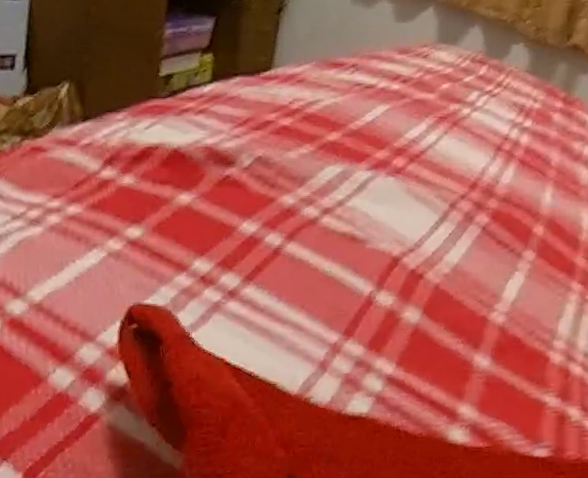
the spot at pixel column 153, row 69 vs the spot at pixel column 474, row 287 farther ... spot at pixel column 153, row 69
the spot at pixel column 264, row 19 minus the spot at pixel column 459, row 117 depth (feet) ... 5
measured depth of the spot at pixel column 184, row 70 (feet) ... 6
the spot at pixel column 283, row 51 depth estimate (feet) ... 8
